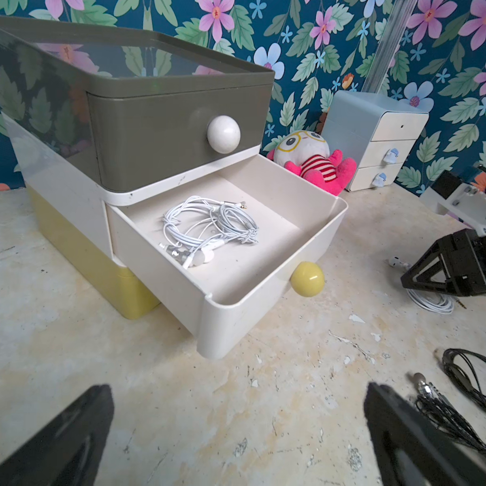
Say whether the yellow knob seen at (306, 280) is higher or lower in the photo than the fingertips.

In the photo, the yellow knob seen at (306, 280) appears higher than the fingertips.

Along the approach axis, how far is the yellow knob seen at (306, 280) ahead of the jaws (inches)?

Looking down the gripper's axis, the fingertips are behind the yellow knob seen at (306, 280) by 4.8 inches.

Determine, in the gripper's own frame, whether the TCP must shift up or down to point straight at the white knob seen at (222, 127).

In the end effector's frame, pointing straight at the white knob seen at (222, 127) requires the gripper to move up.

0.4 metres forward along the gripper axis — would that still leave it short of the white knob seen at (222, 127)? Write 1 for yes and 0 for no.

0

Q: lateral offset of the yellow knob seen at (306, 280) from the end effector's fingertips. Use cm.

The left/right displacement of the yellow knob seen at (306, 280) relative to the tool tip is 5.1 centimetres to the right.

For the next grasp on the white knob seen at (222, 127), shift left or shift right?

To grasp the white knob seen at (222, 127), the jaws have to slide left.

